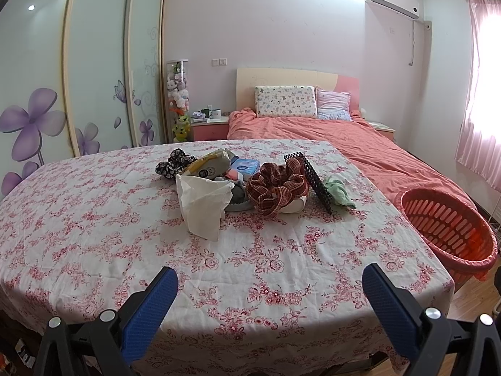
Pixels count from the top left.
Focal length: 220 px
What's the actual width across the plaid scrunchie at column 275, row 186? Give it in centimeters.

9.1cm.

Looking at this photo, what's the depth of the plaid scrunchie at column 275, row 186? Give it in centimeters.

32.2cm.

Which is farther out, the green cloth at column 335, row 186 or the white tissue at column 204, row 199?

The green cloth.

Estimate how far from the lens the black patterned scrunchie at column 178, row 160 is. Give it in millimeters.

425mm.

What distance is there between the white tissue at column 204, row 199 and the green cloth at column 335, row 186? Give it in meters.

0.203m.

